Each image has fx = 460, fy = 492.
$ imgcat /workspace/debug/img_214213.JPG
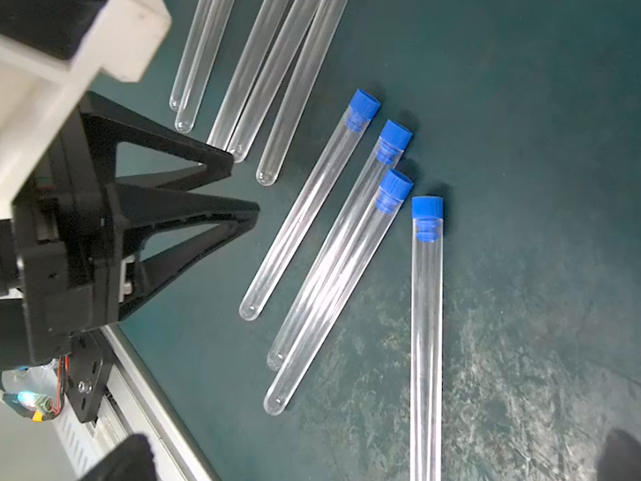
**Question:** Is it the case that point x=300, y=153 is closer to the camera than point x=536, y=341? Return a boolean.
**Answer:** false

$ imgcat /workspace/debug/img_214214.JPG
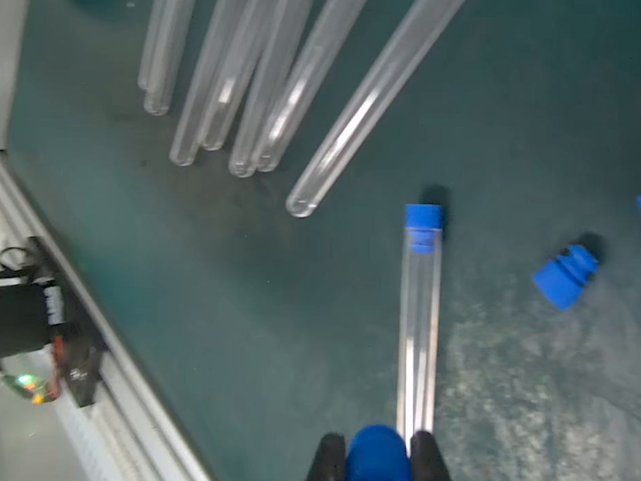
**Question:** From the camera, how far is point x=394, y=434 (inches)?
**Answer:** roughly 3.6 in

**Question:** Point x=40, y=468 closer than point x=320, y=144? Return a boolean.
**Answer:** false

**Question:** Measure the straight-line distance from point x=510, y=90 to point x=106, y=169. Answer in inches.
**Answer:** roughly 15.0 in

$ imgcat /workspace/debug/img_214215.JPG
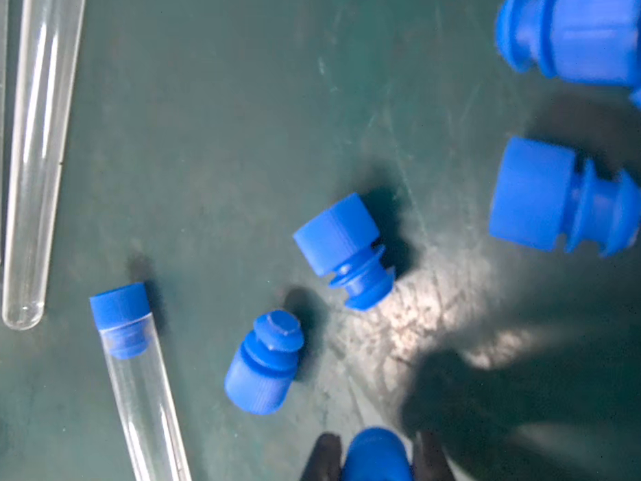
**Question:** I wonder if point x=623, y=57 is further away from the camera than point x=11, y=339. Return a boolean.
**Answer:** false

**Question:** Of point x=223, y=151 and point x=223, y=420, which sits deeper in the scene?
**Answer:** point x=223, y=420

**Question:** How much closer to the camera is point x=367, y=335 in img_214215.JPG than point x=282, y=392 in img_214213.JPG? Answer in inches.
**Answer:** 7.6 in

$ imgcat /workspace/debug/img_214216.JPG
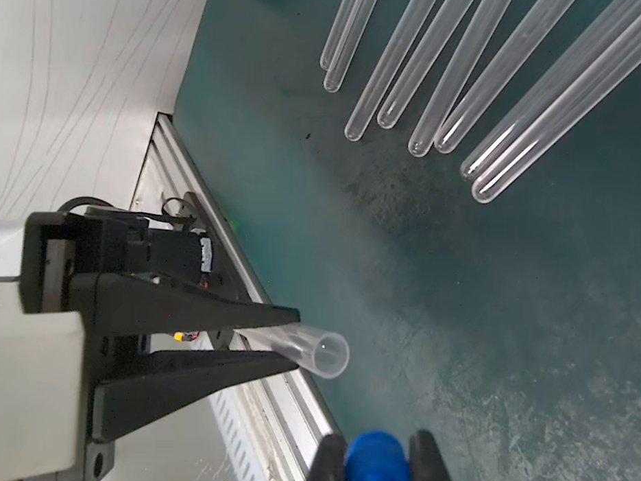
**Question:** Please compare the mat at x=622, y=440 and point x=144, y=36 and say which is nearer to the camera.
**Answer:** the mat at x=622, y=440

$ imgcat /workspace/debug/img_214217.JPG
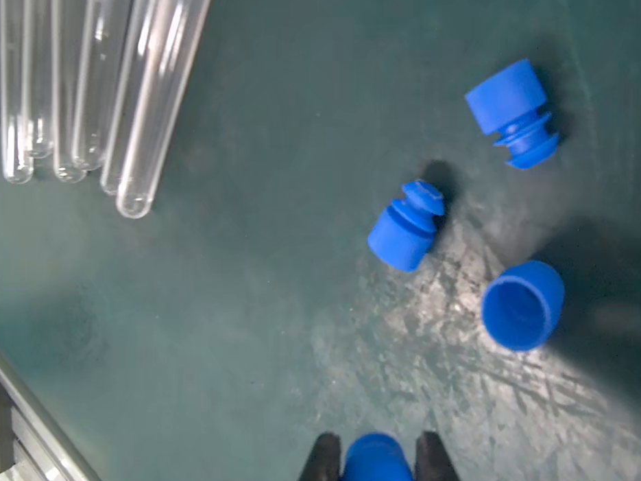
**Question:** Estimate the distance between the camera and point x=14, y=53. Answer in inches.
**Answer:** roughly 10.9 in

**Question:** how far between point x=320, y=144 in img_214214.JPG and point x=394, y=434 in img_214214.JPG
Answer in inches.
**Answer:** roughly 7.5 in

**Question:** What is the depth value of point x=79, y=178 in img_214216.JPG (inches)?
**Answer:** roughly 29.2 in

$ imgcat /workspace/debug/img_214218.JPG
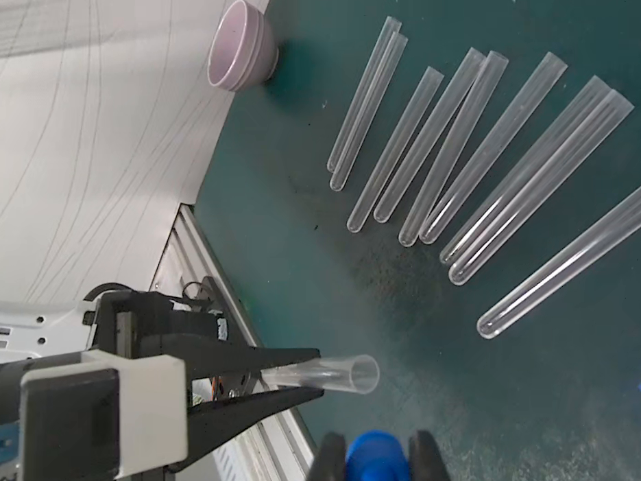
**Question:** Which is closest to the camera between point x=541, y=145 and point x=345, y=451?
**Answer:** point x=345, y=451

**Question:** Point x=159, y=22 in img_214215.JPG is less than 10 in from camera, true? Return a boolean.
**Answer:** true

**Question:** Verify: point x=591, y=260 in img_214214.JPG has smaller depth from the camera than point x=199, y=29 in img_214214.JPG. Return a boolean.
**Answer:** true

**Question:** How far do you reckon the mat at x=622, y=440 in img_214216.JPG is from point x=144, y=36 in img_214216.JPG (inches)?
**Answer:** roughly 27.3 in

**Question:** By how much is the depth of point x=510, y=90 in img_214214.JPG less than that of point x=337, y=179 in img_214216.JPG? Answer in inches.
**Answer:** 7.2 in

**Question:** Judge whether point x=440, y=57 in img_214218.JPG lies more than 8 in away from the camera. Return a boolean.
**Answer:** true

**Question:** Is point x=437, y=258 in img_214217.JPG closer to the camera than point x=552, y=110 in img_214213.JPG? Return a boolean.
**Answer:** true

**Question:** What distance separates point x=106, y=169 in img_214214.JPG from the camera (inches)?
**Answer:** roughly 17.6 in

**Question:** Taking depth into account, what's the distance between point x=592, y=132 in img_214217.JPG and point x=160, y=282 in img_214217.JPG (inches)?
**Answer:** roughly 7.6 in

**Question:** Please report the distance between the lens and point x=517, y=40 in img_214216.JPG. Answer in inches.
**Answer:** roughly 9.6 in

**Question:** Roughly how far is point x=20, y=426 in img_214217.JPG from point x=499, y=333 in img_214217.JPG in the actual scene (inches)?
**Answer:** roughly 16.2 in

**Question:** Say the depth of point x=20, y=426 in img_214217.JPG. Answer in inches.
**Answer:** roughly 15.6 in

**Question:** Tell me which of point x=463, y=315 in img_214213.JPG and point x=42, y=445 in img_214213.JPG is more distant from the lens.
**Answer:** point x=42, y=445 in img_214213.JPG

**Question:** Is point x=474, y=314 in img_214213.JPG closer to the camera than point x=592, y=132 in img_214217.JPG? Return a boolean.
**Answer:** false

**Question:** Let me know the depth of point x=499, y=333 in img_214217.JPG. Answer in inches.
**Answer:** roughly 4.1 in

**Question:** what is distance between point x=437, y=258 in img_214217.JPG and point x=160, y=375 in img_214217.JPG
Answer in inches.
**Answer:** roughly 6.7 in

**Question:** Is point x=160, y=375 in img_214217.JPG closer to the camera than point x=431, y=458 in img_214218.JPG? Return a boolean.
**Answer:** false

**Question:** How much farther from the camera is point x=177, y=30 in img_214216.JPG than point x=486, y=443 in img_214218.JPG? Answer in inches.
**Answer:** 15.2 in

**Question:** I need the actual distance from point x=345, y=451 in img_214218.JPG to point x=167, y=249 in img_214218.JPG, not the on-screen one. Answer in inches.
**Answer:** roughly 30.7 in

